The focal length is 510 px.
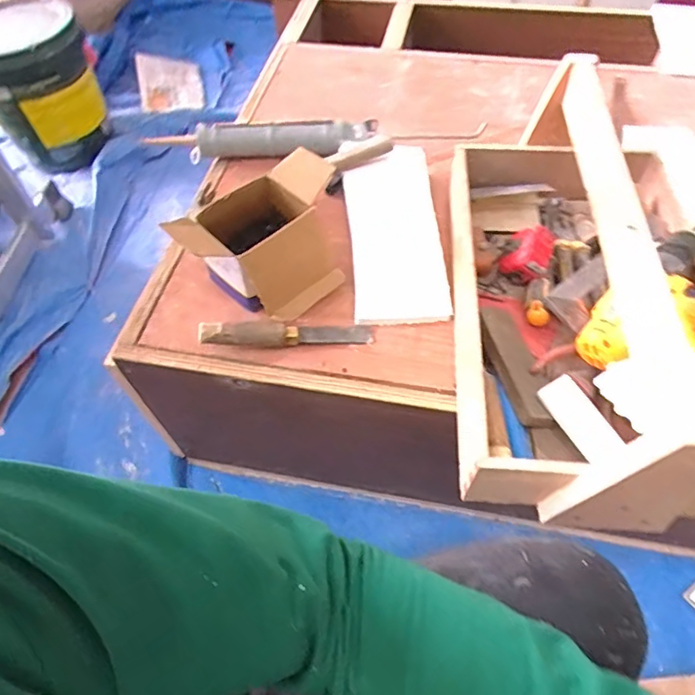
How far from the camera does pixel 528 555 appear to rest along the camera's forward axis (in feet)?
1.194

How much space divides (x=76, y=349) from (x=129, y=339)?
0.522 metres

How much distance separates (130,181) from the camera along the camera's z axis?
131.3cm

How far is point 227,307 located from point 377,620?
462 mm

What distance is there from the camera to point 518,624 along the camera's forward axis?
30.7 centimetres

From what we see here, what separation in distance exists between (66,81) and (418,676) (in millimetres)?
1471

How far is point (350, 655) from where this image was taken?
0.302 meters

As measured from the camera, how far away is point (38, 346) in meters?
1.026

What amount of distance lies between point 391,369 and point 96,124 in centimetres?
113.8

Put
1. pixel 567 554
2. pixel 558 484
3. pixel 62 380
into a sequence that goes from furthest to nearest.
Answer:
pixel 62 380 > pixel 558 484 > pixel 567 554

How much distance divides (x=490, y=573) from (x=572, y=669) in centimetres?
8.2

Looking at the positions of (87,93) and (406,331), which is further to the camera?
(87,93)

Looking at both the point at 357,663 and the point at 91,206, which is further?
the point at 91,206

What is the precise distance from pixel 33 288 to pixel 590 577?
1.103m

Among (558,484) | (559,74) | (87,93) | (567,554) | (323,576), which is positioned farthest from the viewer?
(87,93)

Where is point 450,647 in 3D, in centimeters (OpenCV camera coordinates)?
(5.8, 17.1, 29.0)

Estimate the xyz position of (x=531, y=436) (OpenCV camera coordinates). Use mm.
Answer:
(196, 95, 544)

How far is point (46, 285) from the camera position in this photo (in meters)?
1.071

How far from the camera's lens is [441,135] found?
2.726 ft

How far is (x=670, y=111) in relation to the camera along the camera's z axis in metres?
0.851

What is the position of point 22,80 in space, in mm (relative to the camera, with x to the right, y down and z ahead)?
(-752, -616, 1180)

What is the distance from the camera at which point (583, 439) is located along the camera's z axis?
1.670 ft

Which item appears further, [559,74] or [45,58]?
[45,58]
